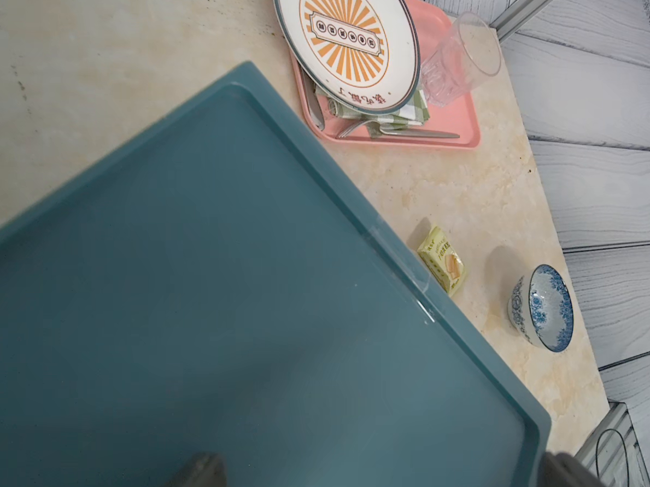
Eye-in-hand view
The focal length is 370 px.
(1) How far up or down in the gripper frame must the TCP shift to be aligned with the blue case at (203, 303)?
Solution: 2.9 centimetres up
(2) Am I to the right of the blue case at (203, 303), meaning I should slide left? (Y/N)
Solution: Y
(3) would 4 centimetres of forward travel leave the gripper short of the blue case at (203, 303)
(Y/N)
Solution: N
